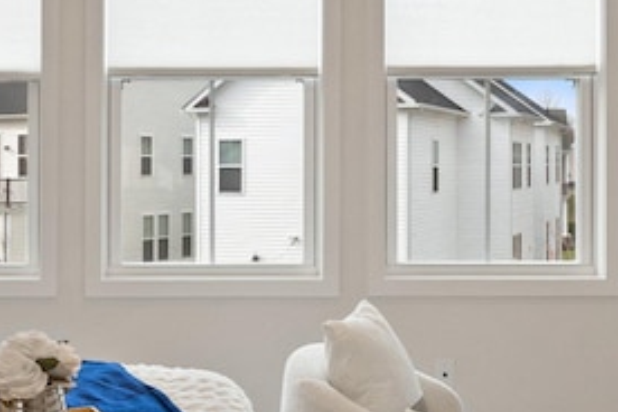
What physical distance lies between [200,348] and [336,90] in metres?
1.19

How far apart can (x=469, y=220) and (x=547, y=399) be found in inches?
30.9

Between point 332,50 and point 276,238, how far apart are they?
813 mm

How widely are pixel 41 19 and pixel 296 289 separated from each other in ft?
4.97

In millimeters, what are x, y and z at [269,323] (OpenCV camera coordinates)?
(-163, 477, 3924)

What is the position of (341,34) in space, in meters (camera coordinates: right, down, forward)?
(0.13, -0.70, 3.88)

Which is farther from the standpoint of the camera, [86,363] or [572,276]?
[572,276]

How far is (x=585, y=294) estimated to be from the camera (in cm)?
401

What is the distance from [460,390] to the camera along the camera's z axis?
158 inches

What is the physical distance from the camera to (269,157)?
3986mm

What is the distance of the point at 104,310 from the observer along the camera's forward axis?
3.86 m

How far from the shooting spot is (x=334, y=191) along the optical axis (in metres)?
3.90

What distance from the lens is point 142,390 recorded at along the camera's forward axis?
2.52 meters

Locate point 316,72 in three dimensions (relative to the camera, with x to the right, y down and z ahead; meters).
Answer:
(0.03, -0.55, 3.91)

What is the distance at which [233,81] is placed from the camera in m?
3.93

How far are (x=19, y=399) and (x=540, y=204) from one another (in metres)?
2.74

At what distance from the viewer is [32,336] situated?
200 cm

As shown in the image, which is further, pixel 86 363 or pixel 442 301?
pixel 442 301

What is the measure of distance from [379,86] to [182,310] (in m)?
1.22

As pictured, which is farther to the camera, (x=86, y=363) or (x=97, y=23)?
(x=97, y=23)

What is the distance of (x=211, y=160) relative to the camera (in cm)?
396
